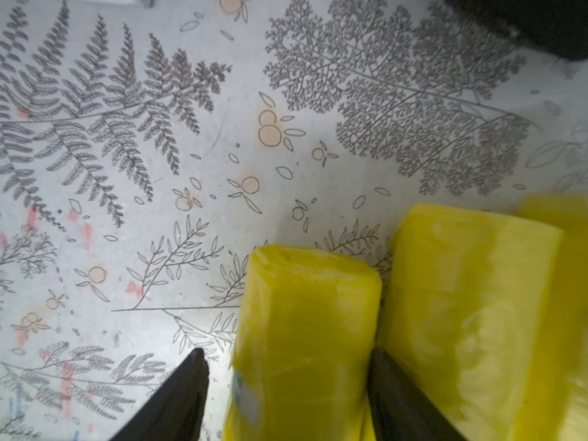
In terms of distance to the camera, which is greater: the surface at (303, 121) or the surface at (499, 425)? The surface at (303, 121)
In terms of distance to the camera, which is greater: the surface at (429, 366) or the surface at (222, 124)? The surface at (222, 124)
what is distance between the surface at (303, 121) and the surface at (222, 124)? 4 cm
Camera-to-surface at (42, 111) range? 11 cm
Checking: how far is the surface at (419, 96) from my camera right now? 12 cm
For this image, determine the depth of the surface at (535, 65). 12 cm
